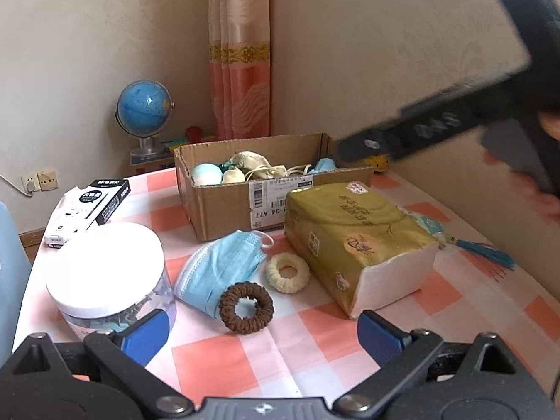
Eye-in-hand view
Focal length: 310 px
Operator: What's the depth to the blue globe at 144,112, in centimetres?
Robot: 95.0 cm
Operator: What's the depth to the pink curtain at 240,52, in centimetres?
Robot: 76.7 cm
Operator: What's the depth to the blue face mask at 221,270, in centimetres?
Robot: 26.2 cm
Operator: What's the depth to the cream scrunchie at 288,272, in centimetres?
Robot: 30.3 cm
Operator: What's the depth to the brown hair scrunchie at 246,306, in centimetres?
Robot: 26.4 cm
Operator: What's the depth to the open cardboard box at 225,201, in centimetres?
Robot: 31.5 cm
